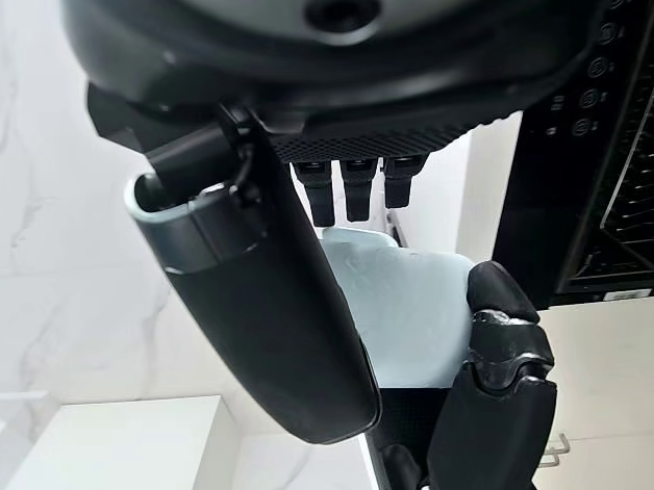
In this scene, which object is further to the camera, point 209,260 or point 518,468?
point 518,468

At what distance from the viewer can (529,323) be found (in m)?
0.119

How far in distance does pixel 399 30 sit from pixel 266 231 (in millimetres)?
39

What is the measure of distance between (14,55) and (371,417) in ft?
2.765

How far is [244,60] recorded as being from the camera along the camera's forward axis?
0.047 m

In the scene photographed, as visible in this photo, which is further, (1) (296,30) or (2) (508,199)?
(2) (508,199)

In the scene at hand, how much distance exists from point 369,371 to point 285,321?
36mm

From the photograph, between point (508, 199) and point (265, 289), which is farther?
point (508, 199)

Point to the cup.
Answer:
[404, 309]

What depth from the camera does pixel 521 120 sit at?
291 millimetres

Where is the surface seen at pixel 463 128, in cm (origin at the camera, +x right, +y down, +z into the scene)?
(2.9, -2.5, 6.8)

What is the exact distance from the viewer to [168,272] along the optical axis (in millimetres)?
63

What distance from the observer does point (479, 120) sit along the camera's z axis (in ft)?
0.209

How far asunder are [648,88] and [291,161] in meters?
0.407

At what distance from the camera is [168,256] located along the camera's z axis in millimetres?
61

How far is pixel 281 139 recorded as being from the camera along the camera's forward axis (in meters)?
0.070

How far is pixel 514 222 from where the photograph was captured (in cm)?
35.0

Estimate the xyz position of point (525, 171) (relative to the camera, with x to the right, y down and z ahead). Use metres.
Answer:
(0.198, -0.074, 0.319)
